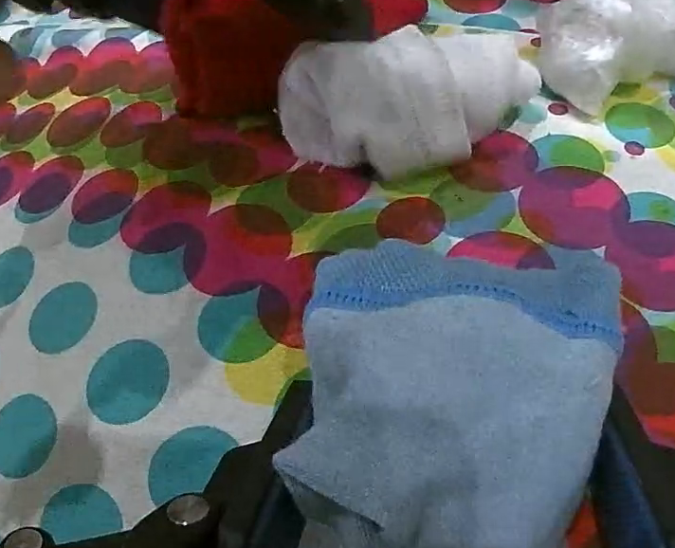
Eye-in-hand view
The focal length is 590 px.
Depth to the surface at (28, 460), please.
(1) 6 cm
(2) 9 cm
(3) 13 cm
(3) 13 cm
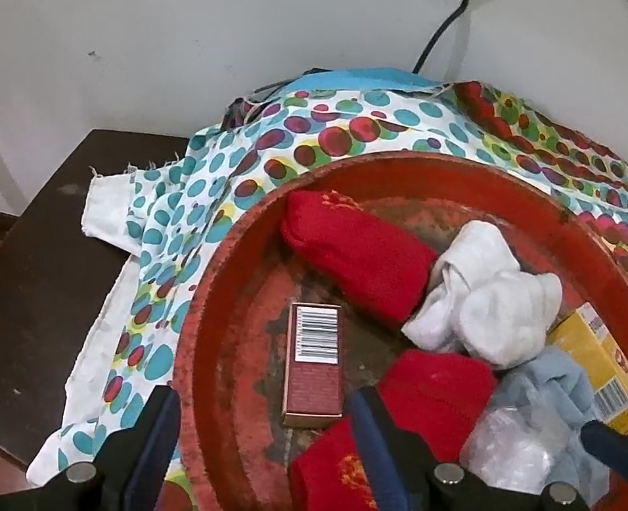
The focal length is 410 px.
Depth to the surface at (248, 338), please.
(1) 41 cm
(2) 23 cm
(2) 23 cm
